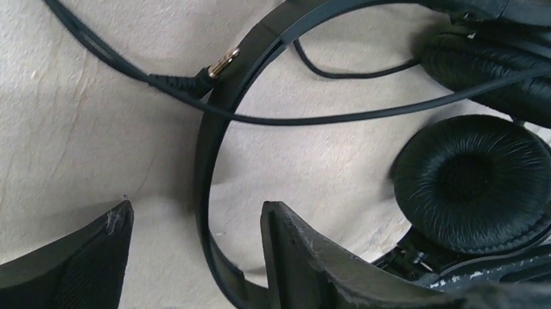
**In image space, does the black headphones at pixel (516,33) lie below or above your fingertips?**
In the photo, the black headphones at pixel (516,33) is above the fingertips.

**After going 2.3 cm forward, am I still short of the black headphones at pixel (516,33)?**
Yes

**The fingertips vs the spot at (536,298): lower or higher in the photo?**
In the photo, the fingertips appear higher than the spot at (536,298).

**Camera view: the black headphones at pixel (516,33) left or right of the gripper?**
Right, that's it.

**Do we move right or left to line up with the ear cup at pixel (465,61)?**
Right!

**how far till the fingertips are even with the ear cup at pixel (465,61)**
3.9 cm more.

